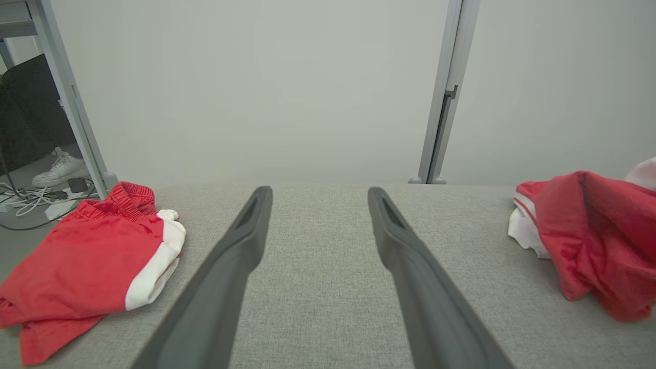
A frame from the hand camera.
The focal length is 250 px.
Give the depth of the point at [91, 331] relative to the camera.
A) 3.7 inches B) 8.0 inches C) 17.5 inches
B)
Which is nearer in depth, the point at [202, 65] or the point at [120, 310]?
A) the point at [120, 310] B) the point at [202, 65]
A)
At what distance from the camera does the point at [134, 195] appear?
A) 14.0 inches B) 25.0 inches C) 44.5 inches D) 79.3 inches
A)
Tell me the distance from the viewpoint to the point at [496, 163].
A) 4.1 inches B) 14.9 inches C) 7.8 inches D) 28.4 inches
D)
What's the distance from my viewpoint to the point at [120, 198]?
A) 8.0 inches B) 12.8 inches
B)
